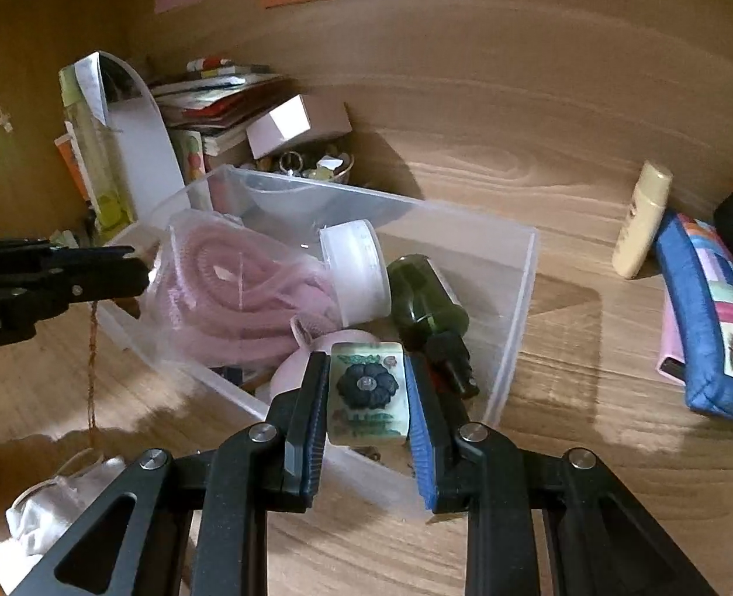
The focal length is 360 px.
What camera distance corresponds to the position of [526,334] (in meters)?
0.220

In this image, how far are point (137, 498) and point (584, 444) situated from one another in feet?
0.658

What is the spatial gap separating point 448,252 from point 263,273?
11.6cm

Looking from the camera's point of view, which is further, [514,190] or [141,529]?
[514,190]

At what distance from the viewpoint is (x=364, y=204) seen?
0.227 m

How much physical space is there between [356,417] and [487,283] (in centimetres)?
15.1

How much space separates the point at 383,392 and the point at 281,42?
331 mm

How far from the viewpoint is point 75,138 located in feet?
0.825

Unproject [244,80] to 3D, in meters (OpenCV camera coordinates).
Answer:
(-0.105, -0.185, 0.254)

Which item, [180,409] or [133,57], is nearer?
[180,409]

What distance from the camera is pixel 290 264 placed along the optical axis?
0.195 metres

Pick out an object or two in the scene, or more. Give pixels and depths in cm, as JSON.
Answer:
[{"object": "bagged pink coil", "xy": [241, 290], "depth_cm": 15.9}]

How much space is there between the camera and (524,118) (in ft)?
0.810

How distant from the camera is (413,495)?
0.094 metres

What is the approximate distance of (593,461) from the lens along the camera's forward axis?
0.063 meters

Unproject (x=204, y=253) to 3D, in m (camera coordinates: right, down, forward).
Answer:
(-0.074, -0.020, 0.151)

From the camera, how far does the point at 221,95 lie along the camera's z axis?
245 mm

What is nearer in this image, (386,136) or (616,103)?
(616,103)
